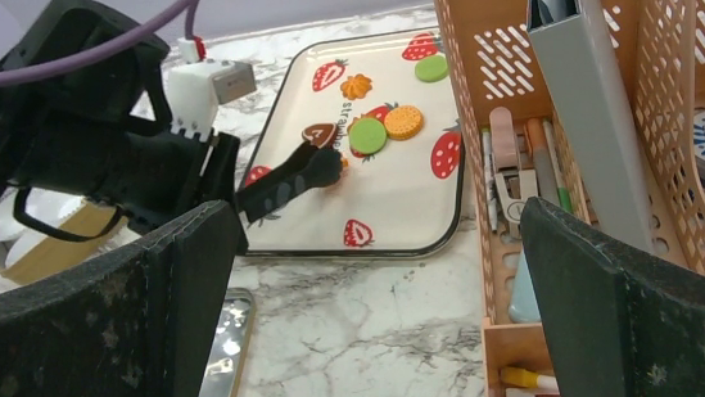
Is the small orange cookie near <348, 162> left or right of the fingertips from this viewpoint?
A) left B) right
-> A
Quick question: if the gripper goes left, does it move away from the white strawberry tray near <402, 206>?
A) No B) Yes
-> B
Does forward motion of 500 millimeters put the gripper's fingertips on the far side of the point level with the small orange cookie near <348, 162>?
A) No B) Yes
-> B
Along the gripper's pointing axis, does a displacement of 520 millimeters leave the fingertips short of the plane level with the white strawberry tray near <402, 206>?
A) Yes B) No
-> B
